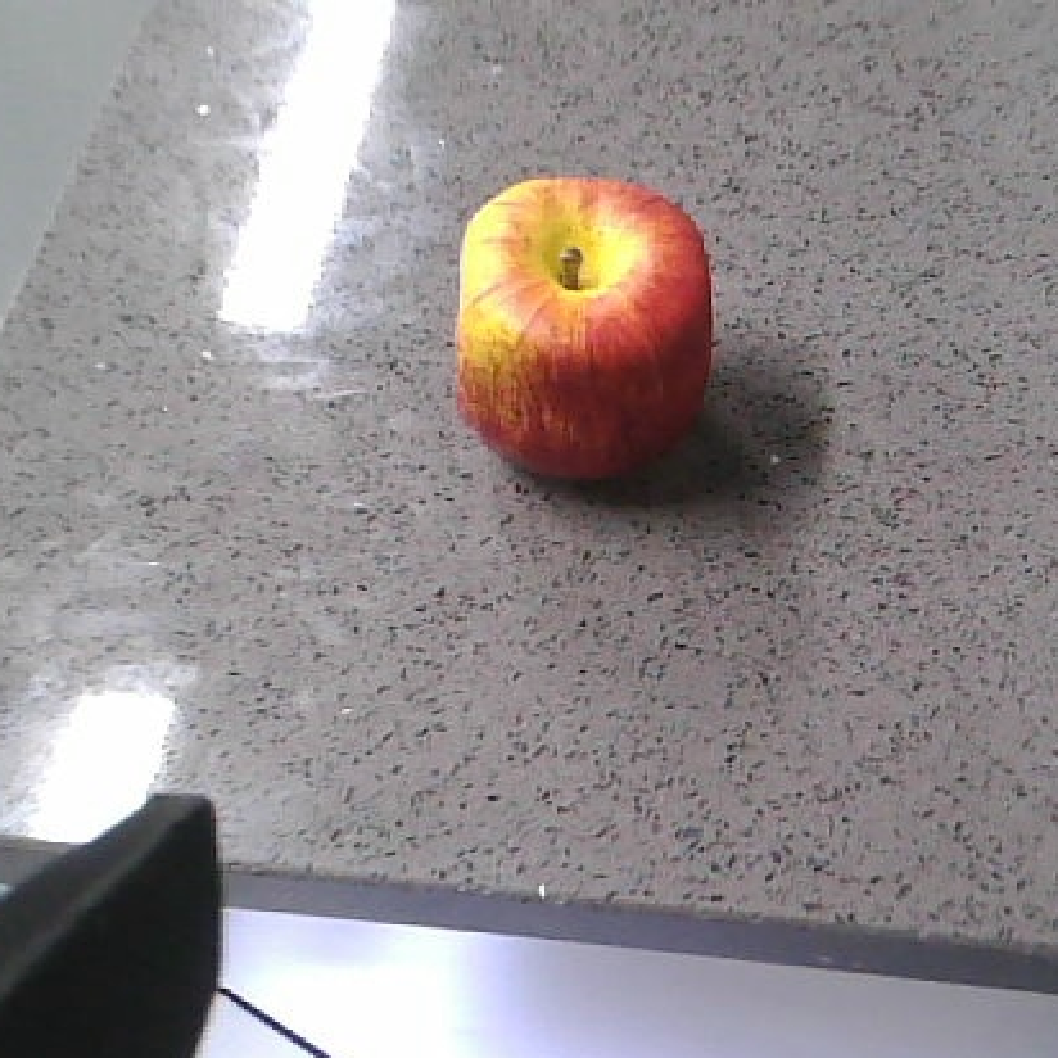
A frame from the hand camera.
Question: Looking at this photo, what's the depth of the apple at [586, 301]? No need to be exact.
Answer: It's 12 in away.

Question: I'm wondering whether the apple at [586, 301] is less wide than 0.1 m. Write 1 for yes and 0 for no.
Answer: 1

